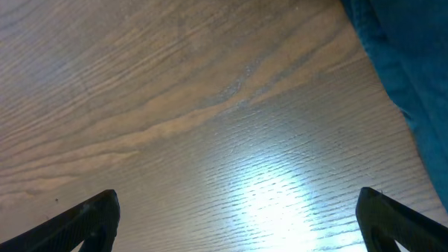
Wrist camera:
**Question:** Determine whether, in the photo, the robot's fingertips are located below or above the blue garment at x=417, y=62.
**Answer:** In the photo, the robot's fingertips are below the blue garment at x=417, y=62.

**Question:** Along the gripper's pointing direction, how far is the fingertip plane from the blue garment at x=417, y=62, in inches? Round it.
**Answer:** 4 in along the approach axis.

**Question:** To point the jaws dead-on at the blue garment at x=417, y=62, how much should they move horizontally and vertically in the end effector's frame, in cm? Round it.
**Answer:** You'd move 13 cm right and 4 cm up.

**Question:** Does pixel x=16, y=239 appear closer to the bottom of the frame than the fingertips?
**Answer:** Yes.

